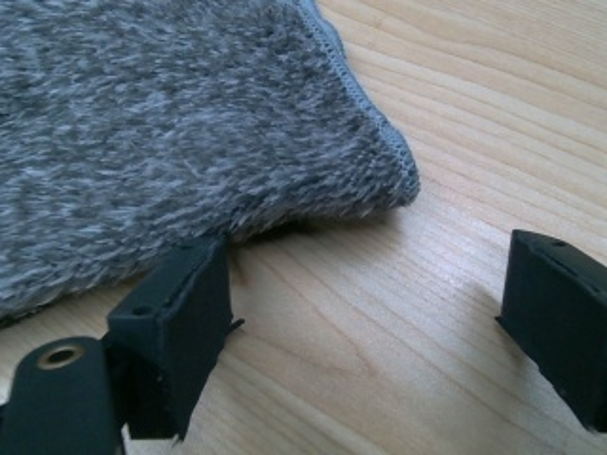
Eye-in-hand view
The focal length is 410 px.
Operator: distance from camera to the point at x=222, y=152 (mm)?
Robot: About 113 millimeters.
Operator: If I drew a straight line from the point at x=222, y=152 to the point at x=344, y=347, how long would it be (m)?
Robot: About 0.06 meters.
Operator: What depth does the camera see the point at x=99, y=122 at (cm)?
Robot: About 13 centimeters.
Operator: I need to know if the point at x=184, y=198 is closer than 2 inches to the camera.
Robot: No.
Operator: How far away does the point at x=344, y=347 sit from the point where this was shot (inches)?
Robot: About 4 inches.
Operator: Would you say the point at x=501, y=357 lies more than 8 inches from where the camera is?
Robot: No.
